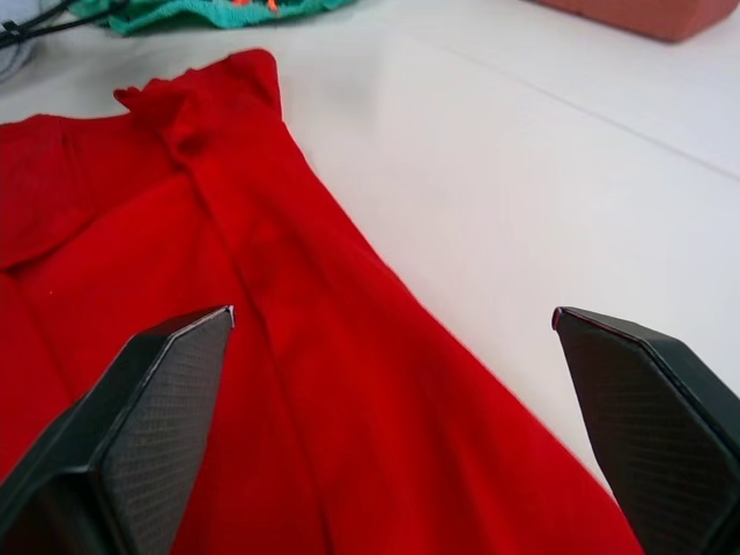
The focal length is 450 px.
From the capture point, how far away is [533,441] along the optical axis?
154 mm

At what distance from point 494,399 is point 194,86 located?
0.949ft

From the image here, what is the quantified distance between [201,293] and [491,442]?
0.470 ft

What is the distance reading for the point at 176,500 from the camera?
7.1cm

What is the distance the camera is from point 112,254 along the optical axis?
0.758 ft

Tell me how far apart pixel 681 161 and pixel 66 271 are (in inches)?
14.01

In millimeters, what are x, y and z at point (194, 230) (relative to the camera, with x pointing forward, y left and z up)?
(240, 94, 23)

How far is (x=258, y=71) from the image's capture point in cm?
32.3

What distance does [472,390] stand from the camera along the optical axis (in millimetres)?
169

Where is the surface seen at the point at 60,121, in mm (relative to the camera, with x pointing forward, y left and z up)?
(314, 218, 107)

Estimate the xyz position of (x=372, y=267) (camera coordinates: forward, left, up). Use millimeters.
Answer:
(210, -1, 3)

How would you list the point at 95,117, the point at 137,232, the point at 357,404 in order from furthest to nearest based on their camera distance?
the point at 95,117
the point at 137,232
the point at 357,404

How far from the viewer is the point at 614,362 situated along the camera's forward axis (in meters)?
0.079

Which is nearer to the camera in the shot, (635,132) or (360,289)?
(360,289)

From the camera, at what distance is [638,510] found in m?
0.071

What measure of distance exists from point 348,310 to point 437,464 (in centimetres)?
7.4

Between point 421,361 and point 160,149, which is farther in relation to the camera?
point 160,149

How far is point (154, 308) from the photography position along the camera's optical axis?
0.209 m

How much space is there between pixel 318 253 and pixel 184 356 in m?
0.147

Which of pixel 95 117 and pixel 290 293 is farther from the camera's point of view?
pixel 95 117

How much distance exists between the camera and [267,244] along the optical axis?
229 millimetres

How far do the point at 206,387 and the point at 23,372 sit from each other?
15.5 cm

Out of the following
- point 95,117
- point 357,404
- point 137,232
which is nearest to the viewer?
point 357,404
